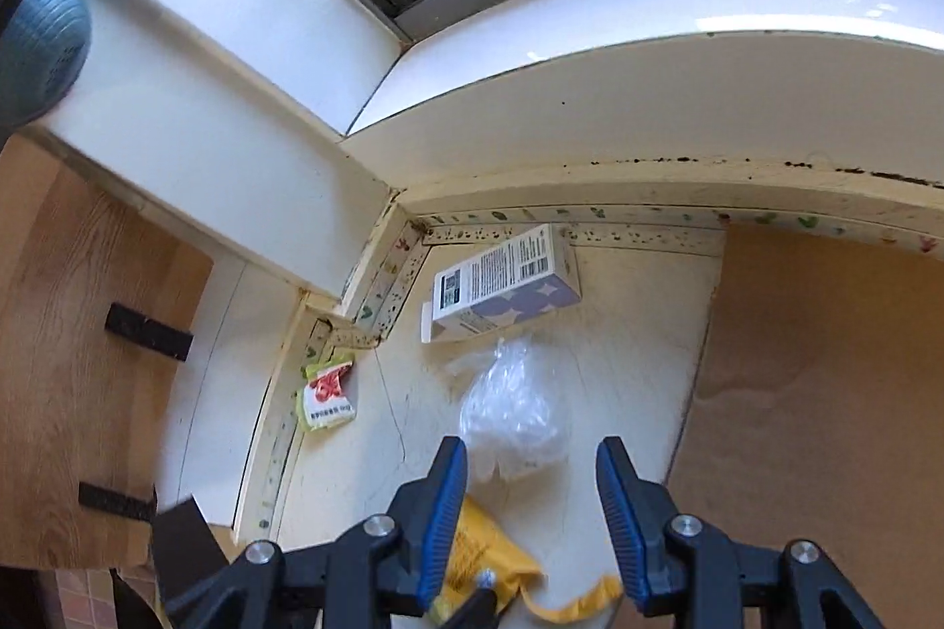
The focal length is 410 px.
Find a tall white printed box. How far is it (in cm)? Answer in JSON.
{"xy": [527, 276], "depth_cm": 21.9}
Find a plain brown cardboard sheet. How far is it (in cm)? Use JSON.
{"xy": [847, 406], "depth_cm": 13.4}
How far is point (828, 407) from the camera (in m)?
0.140
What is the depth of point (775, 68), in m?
0.112
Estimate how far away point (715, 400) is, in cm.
17.0
